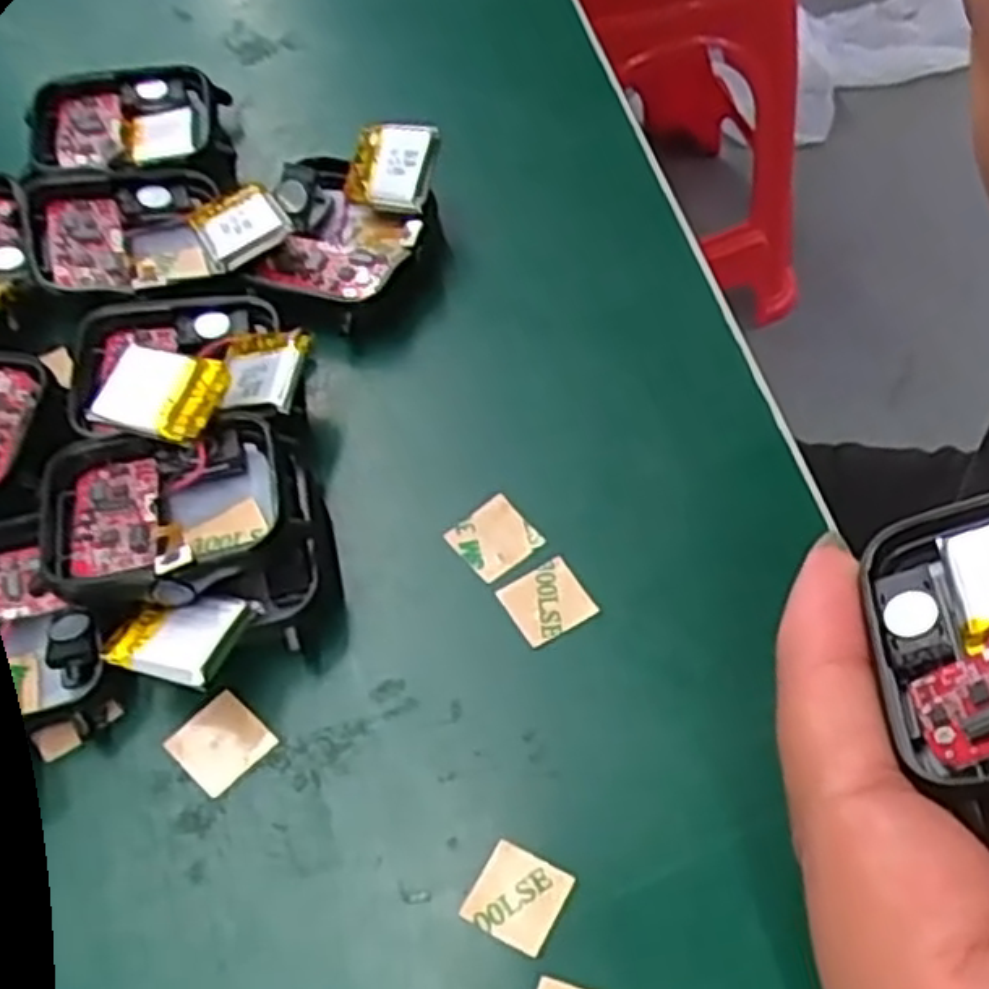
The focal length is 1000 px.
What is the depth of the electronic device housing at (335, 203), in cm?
23.3
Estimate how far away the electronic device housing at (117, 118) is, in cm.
25.1
